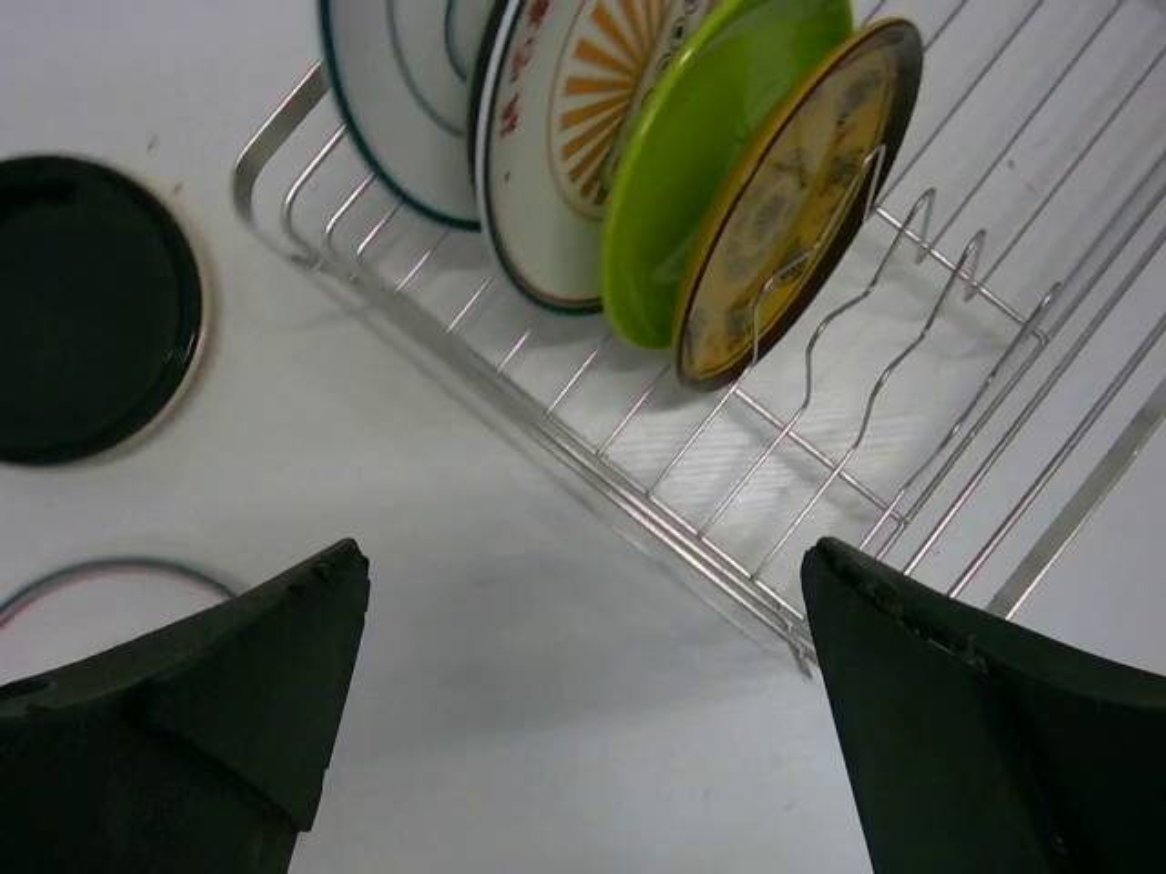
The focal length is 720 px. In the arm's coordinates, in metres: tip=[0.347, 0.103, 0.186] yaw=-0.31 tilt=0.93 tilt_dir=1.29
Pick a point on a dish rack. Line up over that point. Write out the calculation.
Dish rack: pixel (602, 474)
Going straight down, the gripper lands at: (602, 529)
Gap right in the image ≈ 0.001 m
Gap up in the image ≈ 0.027 m
Image right, in the arm's axes = (cos(yaw), sin(yaw)) = (cos(-0.31), sin(-0.31)) = (0.952, -0.305)
Image up, in the arm's axes = (-sin(yaw), cos(yaw)) = (0.305, 0.952)
Move = gap right × image right + gap up × image up = 0.001 × (0.952, -0.305) + 0.027 × (0.305, 0.952) = (0.009, 0.025) m
Goal = tip + move = (0.347, 0.103) + (0.009, 0.025) = (0.356, 0.128) m
Length of the move = √(0.009² + 0.025²) = 0.027 m
Lined up already (within 0.02 m)? 0.027 ≥ 0.02, so no
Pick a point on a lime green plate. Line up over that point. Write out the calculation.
Lime green plate: pixel (702, 164)
Going straight down, the gripper lands at: (602, 529)
Gap right in the image ≈ 0.039 m
Gap up in the image ≈ 0.129 m
Image right, in the arm's axes = (cos(yaw), sin(yaw)) = (cos(-0.31), sin(-0.31)) = (0.952, -0.305)
Image up, in the arm's axes = (-sin(yaw), cos(yaw)) = (0.305, 0.952)
Move = gap right × image right + gap up × image up = 0.039 × (0.952, -0.305) + 0.129 × (0.305, 0.952) = (0.076, 0.111) m
Goal = tip + move = (0.347, 0.103) + (0.076, 0.111) = (0.423, 0.214) m
Length of the move = √(0.076² + 0.111²) = 0.135 m
Lined up already (within 0.02 m)? 0.135 ≥ 0.02, so no
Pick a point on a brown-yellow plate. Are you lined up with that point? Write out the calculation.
Brown-yellow plate: pixel (802, 201)
Going straight down, the gripper lands at: (602, 529)
Gap right in the image ≈ 0.084 m
Gap up in the image ≈ 0.133 m
Image right, in the arm's axes = (cos(yaw), sin(yaw)) = (cos(-0.31), sin(-0.31)) = (0.952, -0.305)
Image up, in the arm's axes = (-sin(yaw), cos(yaw)) = (0.305, 0.952)
Move = gap right × image right + gap up × image up = 0.084 × (0.952, -0.305) + 0.133 × (0.305, 0.952) = (0.121, 0.101) m
Goal = tip + move = (0.347, 0.103) + (0.121, 0.101) = (0.468, 0.204) m
Length of the move = √(0.121² + 0.101²) = 0.158 m
Lined up (within 0.02 m)? 0.158 ≥ 0.02, so no
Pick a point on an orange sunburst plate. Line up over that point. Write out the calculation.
Orange sunburst plate: pixel (565, 128)
Going straight down, the gripper lands at: (602, 529)
Gap right in the image ≈ -0.008 m
Gap up in the image ≈ 0.138 m
Image right, in the arm's axes = (cos(yaw), sin(yaw)) = (cos(-0.31), sin(-0.31)) = (0.952, -0.305)
Image up, in the arm's axes = (-sin(yaw), cos(yaw)) = (0.305, 0.952)
Move = gap right × image right + gap up × image up = -0.008 × (0.952, -0.305) + 0.138 × (0.305, 0.952) = (0.034, 0.134) m
Goal = tip + move = (0.347, 0.103) + (0.034, 0.134) = (0.381, 0.237) m
Length of the move = √(0.034² + 0.134²) = 0.138 m
Lined up already (within 0.02 m)? 0.138 ≥ 0.02, so no
